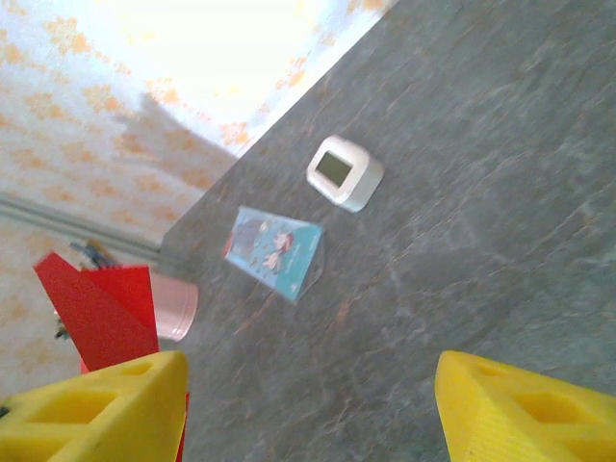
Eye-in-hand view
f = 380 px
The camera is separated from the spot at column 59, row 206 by 76 centimetres.
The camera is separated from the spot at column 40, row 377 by 65 centimetres.
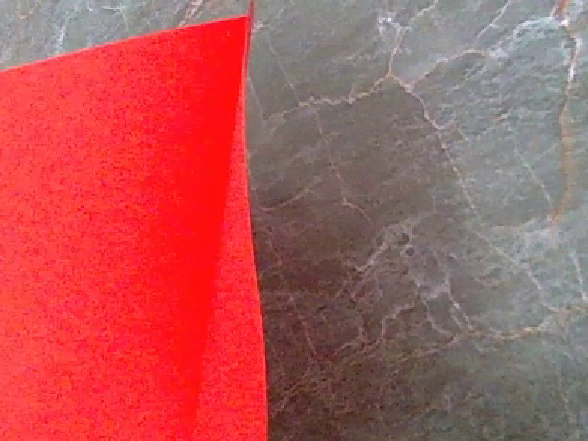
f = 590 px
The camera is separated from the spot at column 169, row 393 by 12 centimetres.
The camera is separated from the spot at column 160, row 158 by 12 centimetres.
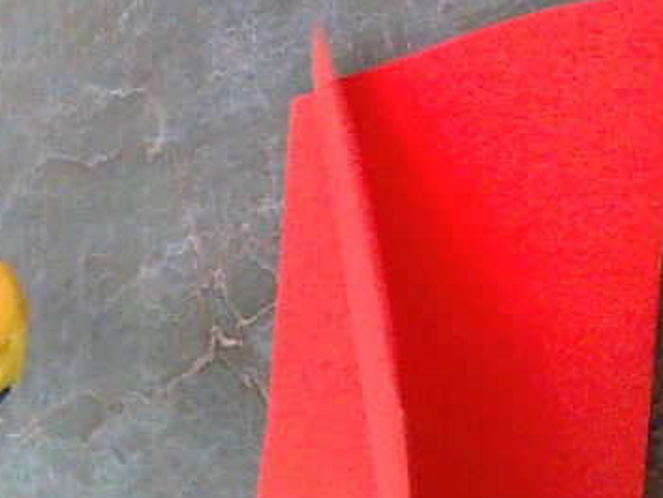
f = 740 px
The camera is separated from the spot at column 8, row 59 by 34 centimetres.
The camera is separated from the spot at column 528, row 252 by 11 centimetres.
